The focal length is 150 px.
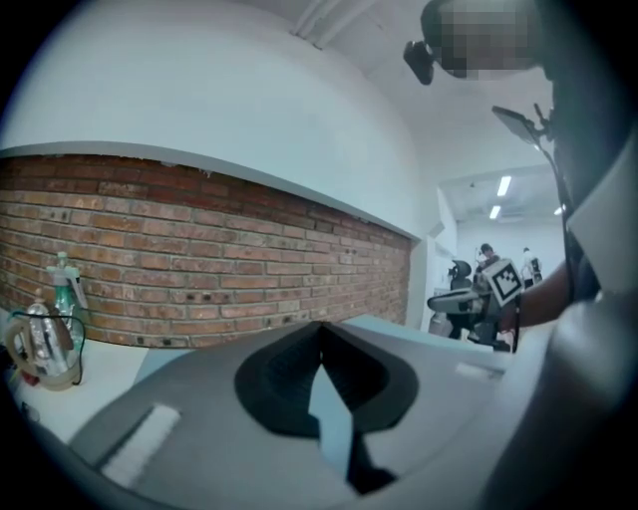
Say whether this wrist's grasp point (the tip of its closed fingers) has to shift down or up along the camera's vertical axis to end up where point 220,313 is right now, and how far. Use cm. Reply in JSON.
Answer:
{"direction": "down", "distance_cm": 17.8}

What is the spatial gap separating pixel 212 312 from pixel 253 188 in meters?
0.501

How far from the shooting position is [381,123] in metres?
1.014

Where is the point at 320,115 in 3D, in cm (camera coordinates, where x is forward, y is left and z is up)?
(60.1, -0.1, 67.7)

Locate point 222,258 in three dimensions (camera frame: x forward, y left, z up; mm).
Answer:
(493, 353, -28)

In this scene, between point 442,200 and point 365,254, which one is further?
point 442,200

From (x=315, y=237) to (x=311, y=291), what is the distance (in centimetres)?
27.0

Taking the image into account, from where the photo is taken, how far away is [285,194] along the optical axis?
64.9 cm

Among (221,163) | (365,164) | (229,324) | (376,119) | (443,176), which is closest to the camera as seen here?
(221,163)

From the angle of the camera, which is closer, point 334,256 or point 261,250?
point 261,250

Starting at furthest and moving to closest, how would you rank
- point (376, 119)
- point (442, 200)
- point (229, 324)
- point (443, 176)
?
point (442, 200), point (443, 176), point (376, 119), point (229, 324)

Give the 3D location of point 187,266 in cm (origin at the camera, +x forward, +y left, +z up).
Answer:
(41.7, 45.0, -5.3)

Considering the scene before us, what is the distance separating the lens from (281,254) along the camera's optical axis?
639mm

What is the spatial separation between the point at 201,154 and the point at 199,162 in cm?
4.9

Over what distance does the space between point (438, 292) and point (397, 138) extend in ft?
7.585

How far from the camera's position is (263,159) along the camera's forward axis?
0.449 metres

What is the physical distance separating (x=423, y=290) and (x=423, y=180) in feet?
4.208

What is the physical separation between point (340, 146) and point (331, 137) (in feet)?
0.216

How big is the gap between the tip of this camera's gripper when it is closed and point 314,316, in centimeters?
69.3

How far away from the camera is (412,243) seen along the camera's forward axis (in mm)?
1568

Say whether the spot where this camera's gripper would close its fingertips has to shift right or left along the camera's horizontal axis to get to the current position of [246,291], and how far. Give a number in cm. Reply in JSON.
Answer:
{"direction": "left", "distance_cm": 29.4}

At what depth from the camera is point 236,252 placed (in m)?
0.524

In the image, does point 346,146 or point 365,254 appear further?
point 365,254

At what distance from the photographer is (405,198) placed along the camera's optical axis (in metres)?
1.175

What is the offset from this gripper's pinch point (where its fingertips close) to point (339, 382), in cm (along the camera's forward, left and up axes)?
(-2.7, -0.5, -3.6)

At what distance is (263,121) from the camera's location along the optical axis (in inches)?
17.18

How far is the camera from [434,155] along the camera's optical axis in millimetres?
1430
